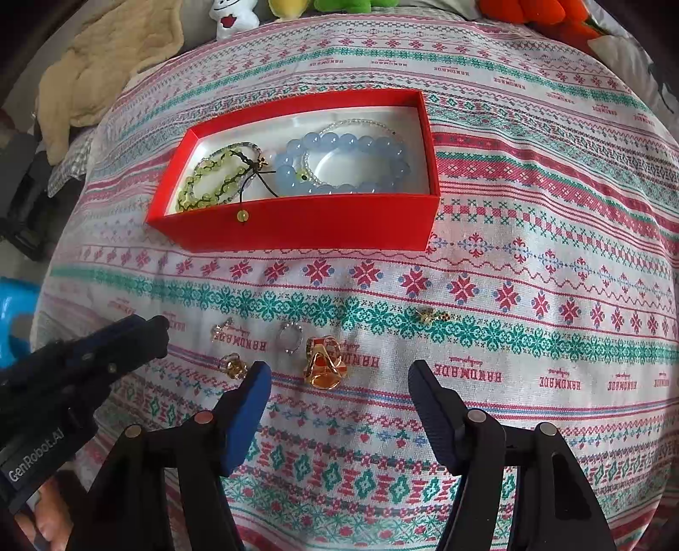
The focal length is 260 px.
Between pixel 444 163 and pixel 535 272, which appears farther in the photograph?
pixel 444 163

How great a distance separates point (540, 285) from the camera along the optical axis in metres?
0.131

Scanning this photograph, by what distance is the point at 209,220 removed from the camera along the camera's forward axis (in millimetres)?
134

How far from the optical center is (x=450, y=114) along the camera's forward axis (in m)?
0.174

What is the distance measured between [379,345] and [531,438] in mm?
94

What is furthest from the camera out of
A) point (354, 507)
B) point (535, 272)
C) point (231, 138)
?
point (231, 138)

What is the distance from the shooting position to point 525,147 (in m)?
0.152

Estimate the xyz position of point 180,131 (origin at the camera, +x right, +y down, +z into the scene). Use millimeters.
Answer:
(-185, -193, 215)

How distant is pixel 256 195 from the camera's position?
0.469 feet

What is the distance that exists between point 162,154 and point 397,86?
267 mm

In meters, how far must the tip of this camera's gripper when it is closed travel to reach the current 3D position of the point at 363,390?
0.018

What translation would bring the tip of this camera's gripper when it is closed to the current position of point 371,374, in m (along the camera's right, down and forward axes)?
(0.015, 0.005, 0.008)

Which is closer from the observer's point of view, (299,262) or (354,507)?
(354,507)

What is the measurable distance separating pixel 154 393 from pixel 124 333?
0.301 feet

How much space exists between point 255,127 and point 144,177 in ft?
0.554

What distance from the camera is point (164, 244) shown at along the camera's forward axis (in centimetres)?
18.8

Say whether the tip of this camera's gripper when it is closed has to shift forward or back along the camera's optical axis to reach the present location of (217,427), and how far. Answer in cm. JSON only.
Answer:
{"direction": "back", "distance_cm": 6.0}

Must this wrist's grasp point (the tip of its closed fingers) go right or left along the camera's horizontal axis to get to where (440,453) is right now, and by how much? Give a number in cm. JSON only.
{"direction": "right", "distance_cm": 3.2}

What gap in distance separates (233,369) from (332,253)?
9.7cm

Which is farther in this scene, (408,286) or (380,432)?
(408,286)

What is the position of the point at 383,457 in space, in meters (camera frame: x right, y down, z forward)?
(0.022, 0.083, 0.117)

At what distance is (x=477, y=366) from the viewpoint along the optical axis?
0.127 m

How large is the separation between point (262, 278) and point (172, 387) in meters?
0.104

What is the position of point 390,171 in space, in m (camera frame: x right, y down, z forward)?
(0.027, -0.069, 0.128)

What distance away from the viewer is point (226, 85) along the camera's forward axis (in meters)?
0.249

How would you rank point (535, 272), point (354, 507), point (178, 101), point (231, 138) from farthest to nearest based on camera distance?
point (178, 101) > point (231, 138) > point (535, 272) > point (354, 507)

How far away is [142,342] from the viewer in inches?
3.96
